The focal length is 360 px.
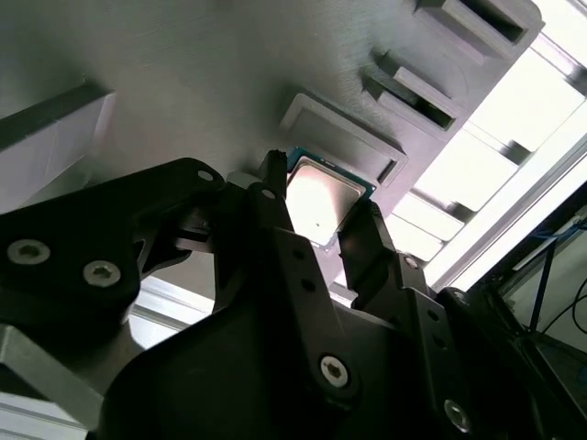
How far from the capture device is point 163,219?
0.097 meters

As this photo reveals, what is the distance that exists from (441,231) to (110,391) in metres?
0.188

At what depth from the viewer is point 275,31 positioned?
5.68 inches

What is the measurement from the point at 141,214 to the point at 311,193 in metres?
0.075

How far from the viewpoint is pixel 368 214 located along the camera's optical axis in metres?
0.145

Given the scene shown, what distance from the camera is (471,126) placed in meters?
0.173

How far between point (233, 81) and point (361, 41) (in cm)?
5.5

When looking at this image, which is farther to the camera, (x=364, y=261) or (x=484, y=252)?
(x=484, y=252)

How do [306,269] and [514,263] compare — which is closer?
[306,269]

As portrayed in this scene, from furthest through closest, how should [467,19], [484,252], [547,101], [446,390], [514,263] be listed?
1. [514,263]
2. [484,252]
3. [547,101]
4. [467,19]
5. [446,390]

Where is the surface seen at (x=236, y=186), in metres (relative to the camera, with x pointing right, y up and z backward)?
(-0.019, 0.010, -0.120)

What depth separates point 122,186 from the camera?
3.54 inches

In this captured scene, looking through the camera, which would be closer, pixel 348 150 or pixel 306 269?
pixel 306 269

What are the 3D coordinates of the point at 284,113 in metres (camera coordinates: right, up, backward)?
(-0.004, 0.047, -0.161)

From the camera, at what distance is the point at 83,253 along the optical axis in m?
0.069

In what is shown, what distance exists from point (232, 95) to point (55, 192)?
10.5 centimetres

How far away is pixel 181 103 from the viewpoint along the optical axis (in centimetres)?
15.9

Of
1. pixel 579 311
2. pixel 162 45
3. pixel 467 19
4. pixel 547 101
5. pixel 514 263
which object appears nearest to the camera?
pixel 467 19

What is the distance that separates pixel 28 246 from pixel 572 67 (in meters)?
0.209

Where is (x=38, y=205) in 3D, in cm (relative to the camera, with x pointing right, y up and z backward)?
(-5.2, 0.3, -7.4)

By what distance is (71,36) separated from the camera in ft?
0.475

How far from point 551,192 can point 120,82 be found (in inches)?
8.67

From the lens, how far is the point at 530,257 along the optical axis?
996mm
